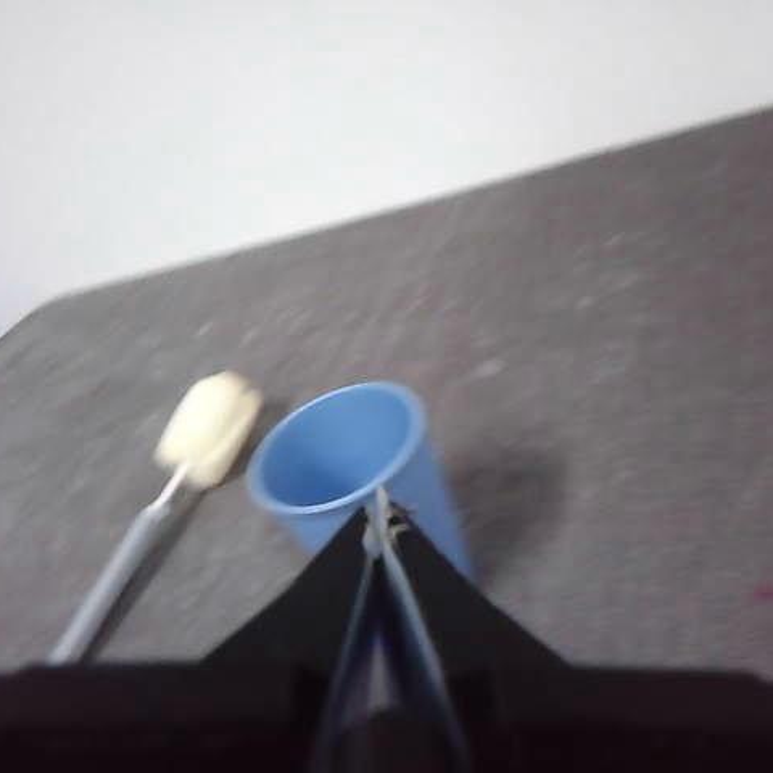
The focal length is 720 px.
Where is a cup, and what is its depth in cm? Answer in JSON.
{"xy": [355, 442], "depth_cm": 36.6}
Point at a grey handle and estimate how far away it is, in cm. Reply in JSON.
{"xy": [147, 527], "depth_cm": 47.7}
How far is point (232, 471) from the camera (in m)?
0.527
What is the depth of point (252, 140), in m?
0.792
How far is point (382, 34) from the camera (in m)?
0.680
